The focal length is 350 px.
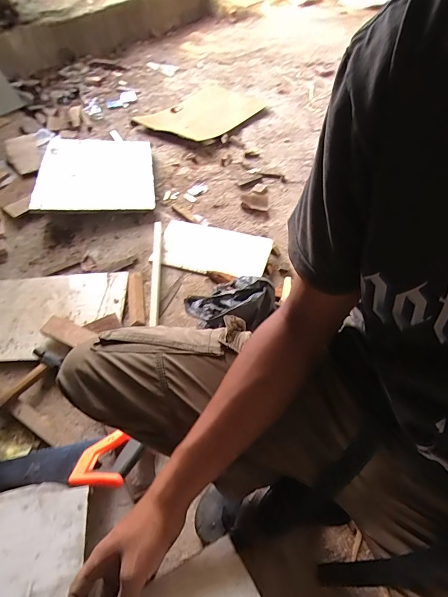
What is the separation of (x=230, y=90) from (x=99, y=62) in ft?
2.422

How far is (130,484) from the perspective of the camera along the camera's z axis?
0.661 metres

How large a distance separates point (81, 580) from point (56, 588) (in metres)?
0.235

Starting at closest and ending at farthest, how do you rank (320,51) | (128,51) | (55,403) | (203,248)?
(55,403), (203,248), (128,51), (320,51)

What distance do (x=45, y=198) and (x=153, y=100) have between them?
998 mm

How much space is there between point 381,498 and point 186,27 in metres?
2.805

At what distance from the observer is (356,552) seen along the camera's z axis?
0.601 meters

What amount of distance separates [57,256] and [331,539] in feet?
3.200

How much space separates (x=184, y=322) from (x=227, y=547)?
1.850ft

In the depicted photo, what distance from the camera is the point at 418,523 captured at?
0.351 m

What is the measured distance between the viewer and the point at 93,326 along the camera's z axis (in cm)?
86.5

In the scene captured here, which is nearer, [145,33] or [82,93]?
[82,93]

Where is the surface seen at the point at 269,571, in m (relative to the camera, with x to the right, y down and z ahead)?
(0.075, 0.446, 0.576)

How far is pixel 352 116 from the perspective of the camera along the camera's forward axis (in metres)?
0.231

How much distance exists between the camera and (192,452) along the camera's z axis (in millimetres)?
380

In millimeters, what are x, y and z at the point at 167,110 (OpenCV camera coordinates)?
(-272, -912, 1711)

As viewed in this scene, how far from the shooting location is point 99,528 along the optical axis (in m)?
0.623

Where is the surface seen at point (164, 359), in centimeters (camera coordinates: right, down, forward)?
(-8.0, 8.2, 47.0)

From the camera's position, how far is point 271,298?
80.7 centimetres

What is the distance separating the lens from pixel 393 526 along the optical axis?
364 millimetres

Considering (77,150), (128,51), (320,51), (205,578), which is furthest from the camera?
(320,51)

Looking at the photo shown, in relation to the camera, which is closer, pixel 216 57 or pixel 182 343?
pixel 182 343

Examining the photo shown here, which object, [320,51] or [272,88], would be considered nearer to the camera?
[272,88]
